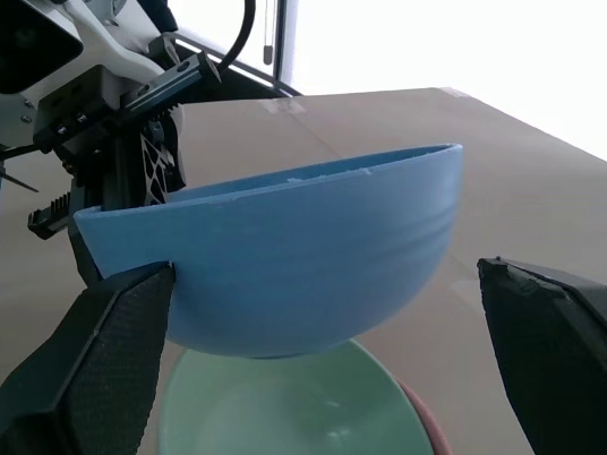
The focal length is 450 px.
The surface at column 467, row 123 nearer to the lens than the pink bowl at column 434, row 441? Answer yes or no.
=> No.
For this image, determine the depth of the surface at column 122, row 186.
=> I'd say 17.2 centimeters.
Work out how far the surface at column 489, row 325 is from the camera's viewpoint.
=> I'd estimate 10.0 centimeters.
